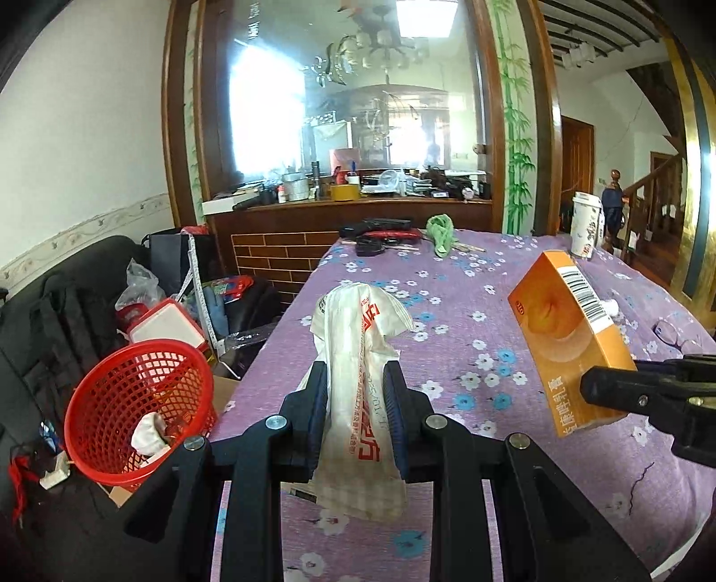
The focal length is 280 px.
Input: Depth of the point at x=429, y=193 from the viewer? Roughly is fine.
Output: 36 inches
Input: how much further back is the point at x=561, y=155 compared to the point at x=542, y=448
Roughly is fine.
Output: 21 inches
Input: which is deeper the point at x=433, y=378 or the point at x=262, y=99
Output: the point at x=262, y=99
Input: Tell me which of the point at x=500, y=324 and the point at x=591, y=260 sits nearer to the lens.
Output: the point at x=500, y=324
Input: Length of the straight line joining the point at x=591, y=260 and the point at x=542, y=448? Roughly is fine.
Output: 26 inches
